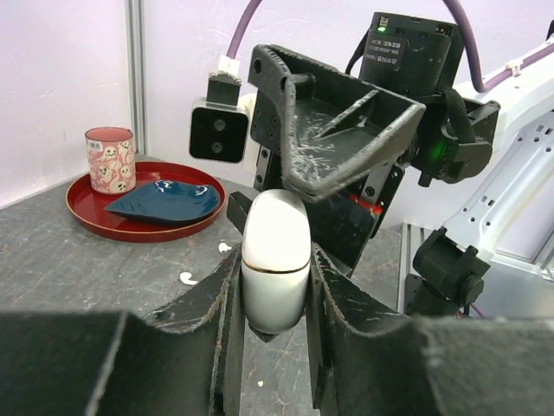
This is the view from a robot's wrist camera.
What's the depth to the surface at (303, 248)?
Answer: About 4.1 inches.
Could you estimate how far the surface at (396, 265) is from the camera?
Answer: 25.5 inches.
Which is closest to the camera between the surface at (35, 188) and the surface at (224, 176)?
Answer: That would be the surface at (35, 188).
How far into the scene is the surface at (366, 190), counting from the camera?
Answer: Roughly 7.6 inches.
